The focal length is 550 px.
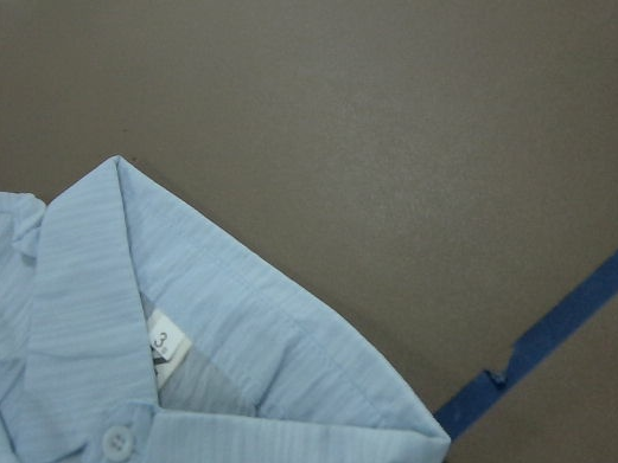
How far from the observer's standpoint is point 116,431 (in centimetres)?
20.3

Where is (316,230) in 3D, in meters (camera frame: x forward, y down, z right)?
(0.222, -0.001, 0.003)

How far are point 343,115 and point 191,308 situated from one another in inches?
4.20

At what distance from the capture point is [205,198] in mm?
249

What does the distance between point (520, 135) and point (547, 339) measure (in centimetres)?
8.3

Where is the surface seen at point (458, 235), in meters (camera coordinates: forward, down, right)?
(0.201, 0.001, 0.055)

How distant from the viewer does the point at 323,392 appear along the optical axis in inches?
7.37

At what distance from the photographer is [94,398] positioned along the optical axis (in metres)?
0.214

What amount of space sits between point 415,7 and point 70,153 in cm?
19.0

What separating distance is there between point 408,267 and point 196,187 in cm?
10.8

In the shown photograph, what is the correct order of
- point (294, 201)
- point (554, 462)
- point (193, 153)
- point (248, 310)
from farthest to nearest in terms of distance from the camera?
point (193, 153) → point (294, 201) → point (248, 310) → point (554, 462)

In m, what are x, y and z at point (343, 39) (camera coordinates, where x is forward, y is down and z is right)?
(0.269, -0.095, 0.017)

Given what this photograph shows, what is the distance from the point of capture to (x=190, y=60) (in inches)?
11.62

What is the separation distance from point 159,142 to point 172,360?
0.373 ft

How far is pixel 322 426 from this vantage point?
0.573ft

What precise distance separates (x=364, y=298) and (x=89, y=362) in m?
0.113

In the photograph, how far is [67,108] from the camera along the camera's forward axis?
307 millimetres

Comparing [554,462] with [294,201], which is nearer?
[554,462]

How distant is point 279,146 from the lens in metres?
0.249

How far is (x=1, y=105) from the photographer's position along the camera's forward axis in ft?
1.070

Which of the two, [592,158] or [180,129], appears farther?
[180,129]

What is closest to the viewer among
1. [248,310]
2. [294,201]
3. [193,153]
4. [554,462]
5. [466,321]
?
[554,462]

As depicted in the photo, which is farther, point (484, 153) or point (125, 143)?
point (125, 143)
